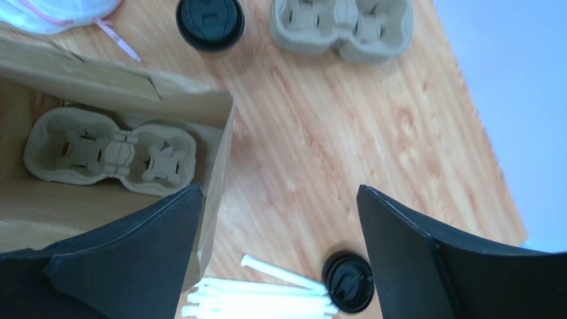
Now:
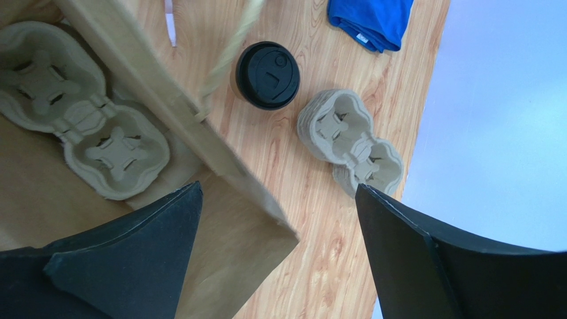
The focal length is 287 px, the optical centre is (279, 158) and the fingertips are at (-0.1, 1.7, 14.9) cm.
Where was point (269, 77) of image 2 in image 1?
[208, 19]
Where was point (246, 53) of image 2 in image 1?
[177, 16]
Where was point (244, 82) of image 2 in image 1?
[195, 39]
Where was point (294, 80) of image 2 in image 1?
[229, 3]
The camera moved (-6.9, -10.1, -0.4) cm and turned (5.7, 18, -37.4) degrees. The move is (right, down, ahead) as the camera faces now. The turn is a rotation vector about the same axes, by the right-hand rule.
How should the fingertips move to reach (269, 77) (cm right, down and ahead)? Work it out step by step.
In image 1: (208, 19)
Lens distortion: small
Corrected for the turn = (208, 19) rotated by (-5.7, -18, 37.4) degrees = (214, -1)
Parallax in y = -1 − 77 = -78 px
Pixels from centre = -1 − 158 = -159 px
Depth = (focal length × move down − pixels from centre × move ahead) ÷ parallax = (287 × (-10.1) − (-159) × (-0.4)) ÷ (-78) = (-2898.7 − 63.6) ÷ (-78) = -2962.3 ÷ (-78) = 38.0 cm
Right of the camera = (x − centre x) × depth ÷ focal length = (269 − 279) × 38.0 ÷ 287 = -1.3 cm
Down from the camera = (y − centre y) × depth ÷ focal length = (77 − 158) × 38.0 ÷ 287 = -10.7 cm
From the fingertips = (right, down, depth) − fingertips = (-1.3, -10.7, 38.0) − (-0.1, 1.7, 14.9) = (-1.2, -12.4, 23.1) cm
Between the fingers? no
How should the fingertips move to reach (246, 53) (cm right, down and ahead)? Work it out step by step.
In image 1: (177, 16)
Lens distortion: small
Corrected for the turn = (177, 16) rotated by (-5.7, -18, 37.4) degrees = (189, -28)
Parallax in y = -28 − 53 = -81 px
Pixels from centre = -28 − 158 = -186 px
Depth = (focal length × move down − pixels from centre × move ahead) ÷ parallax = (287 × (-10.1) − (-186) × (-0.4)) ÷ (-81) = (-2898.7 − 74.4) ÷ (-81) = -2973.1 ÷ (-81) = 36.7 cm
Right of the camera = (x − centre x) × depth ÷ focal length = (246 − 279) × 36.7 ÷ 287 = -4.2 cm
Down from the camera = (y − centre y) × depth ÷ focal length = (53 − 158) × 36.7 ÷ 287 = -13.4 cm
From the fingertips = (right, down, depth) − fingertips = (-4.2, -13.4, 36.7) − (-0.1, 1.7, 14.9) = (-4.1, -15.1, 21.8) cm
Between the fingers? no
